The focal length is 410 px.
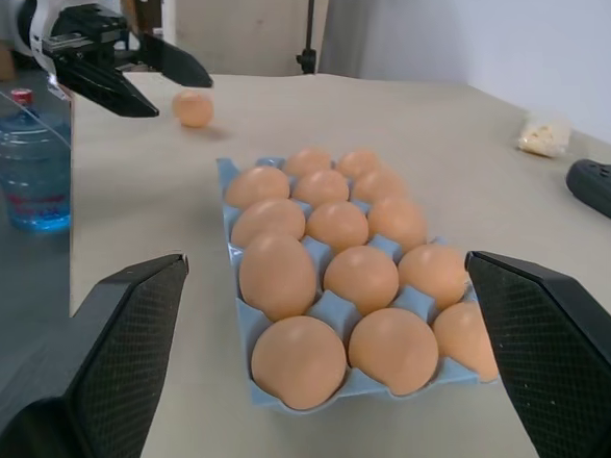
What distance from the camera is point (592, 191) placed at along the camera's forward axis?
44.1 cm

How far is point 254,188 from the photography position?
288mm

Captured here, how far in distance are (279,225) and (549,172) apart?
428 mm

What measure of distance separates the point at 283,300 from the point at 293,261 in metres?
0.022

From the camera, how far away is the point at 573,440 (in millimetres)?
65

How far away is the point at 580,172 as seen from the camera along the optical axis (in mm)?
456

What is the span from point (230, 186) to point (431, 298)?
0.516ft

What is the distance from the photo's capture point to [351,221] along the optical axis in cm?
26.1

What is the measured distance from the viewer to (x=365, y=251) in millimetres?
233

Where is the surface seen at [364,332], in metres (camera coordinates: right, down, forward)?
(0.028, 0.049, 0.196)

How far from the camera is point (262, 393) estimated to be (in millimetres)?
168

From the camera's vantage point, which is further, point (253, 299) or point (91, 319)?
point (253, 299)

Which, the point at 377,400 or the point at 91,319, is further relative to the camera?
the point at 377,400

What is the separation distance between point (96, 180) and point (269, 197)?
0.551ft

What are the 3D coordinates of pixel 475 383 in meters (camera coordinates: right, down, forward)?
(0.092, 0.084, 0.222)

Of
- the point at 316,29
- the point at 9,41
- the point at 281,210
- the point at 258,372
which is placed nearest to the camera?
the point at 258,372

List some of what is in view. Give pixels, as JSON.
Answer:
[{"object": "water bottle", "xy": [33, 161]}]

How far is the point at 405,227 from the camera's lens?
0.274 m
